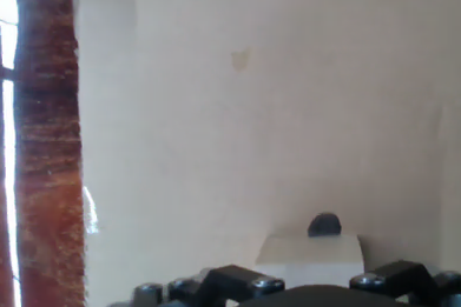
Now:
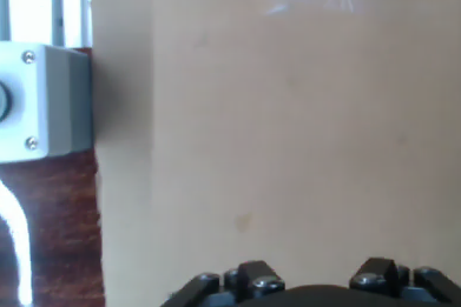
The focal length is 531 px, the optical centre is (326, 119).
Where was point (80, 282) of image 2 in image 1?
[53, 123]
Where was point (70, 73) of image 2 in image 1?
out of view
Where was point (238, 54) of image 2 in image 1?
out of view
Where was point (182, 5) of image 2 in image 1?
out of view
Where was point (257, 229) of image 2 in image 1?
[252, 71]
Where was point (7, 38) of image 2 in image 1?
out of view
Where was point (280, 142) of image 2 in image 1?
out of view
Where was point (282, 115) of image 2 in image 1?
out of view
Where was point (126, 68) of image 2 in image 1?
out of view
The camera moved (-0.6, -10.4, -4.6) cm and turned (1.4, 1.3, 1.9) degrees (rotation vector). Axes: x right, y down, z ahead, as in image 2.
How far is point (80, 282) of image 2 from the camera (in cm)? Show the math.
Same point in image 1: (53, 123)
Lens distortion: small
With the camera's turn undone = (53, 123) rotated by (-1.4, -1.3, -1.9) degrees = (38, 145)
Parallax in y = 145 − 282 = -137 px
Pixels from centre = 145 − 119 = 26 px
Depth = (focal length × move down − pixels from centre × move ahead) ÷ parallax = (531 × (-10.4) − 26 × (-4.6)) ÷ (-137) = (-5522.4 − (-119.6)) ÷ (-137) = -5402.8 ÷ (-137) = 39.4 cm
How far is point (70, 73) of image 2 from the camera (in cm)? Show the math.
Same point in image 1: out of view, so can't triangulate
Depth by eye ≈ 36.0 cm
